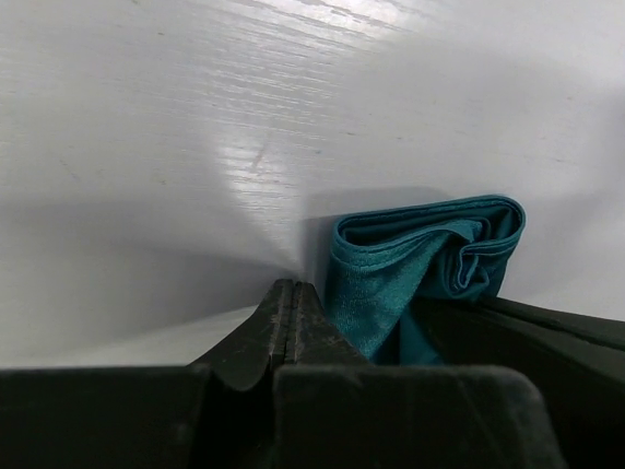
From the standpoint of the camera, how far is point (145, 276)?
12.4 centimetres

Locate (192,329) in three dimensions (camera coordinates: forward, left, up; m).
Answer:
(0.141, 0.040, -0.032)

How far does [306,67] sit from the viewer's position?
11.5 cm

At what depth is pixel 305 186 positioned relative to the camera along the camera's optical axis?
13.3 cm

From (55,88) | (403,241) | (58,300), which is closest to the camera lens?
(55,88)

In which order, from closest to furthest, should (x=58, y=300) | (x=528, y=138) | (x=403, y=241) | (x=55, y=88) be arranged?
(x=55, y=88)
(x=58, y=300)
(x=403, y=241)
(x=528, y=138)

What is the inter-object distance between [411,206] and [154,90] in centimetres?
9.5

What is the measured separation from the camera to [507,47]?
140 millimetres

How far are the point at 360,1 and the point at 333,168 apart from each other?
0.046 m

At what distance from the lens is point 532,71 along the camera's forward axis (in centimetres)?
15.0

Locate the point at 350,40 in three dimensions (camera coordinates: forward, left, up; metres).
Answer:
(0.117, -0.010, 0.053)

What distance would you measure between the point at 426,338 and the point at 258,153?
100mm

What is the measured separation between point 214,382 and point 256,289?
0.105m

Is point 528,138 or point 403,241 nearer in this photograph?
point 403,241

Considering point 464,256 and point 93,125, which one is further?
point 464,256

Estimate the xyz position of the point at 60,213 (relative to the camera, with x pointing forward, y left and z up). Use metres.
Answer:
(0.106, 0.063, 0.005)

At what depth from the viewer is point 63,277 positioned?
11.4 centimetres

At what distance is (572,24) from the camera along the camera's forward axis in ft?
0.485

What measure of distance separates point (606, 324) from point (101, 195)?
163 mm

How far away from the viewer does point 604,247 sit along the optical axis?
23.7 cm

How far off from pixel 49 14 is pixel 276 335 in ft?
0.268

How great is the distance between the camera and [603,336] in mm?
136

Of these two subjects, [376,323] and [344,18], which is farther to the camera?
[376,323]
